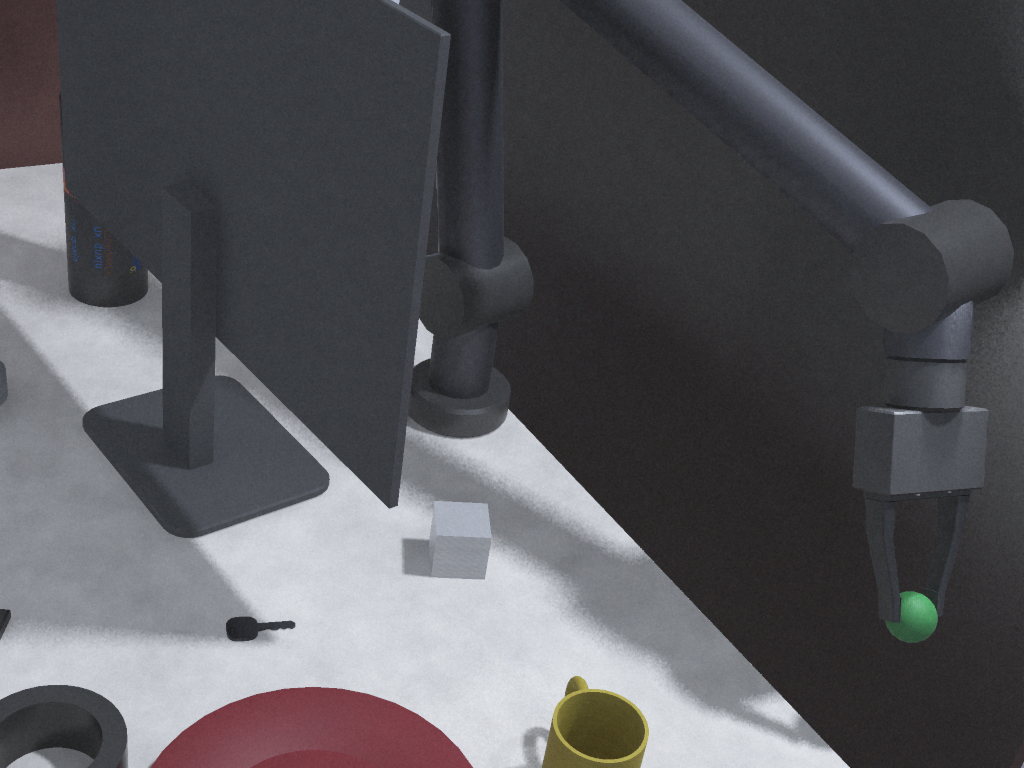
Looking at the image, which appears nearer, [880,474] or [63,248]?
[880,474]

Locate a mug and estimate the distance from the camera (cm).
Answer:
[595,730], 103.0 cm

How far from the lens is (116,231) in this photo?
134.0 centimetres

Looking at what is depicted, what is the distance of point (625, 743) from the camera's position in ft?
3.342

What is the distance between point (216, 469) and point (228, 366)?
197mm

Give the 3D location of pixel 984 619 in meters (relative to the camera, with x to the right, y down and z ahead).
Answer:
(0.431, 0.215, 1.230)

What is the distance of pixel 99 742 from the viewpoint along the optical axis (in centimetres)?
97.2

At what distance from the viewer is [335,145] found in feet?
3.194

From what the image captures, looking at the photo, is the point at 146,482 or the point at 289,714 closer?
the point at 289,714

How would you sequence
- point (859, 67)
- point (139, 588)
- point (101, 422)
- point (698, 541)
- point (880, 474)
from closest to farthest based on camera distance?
point (880, 474) < point (139, 588) < point (859, 67) < point (101, 422) < point (698, 541)

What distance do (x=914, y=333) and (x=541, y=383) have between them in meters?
0.849

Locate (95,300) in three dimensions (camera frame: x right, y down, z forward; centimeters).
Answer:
(-46.6, -9.4, 151.1)

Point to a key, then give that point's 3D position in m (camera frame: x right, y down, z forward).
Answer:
(251, 628), at (-0.217, 0.203, 1.122)

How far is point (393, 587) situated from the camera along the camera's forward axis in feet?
3.913

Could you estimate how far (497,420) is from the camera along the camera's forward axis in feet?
4.614

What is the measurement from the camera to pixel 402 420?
1.003 meters

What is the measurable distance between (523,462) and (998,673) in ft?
1.612

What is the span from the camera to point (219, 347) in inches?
58.23

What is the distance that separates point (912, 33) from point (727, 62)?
0.695 feet
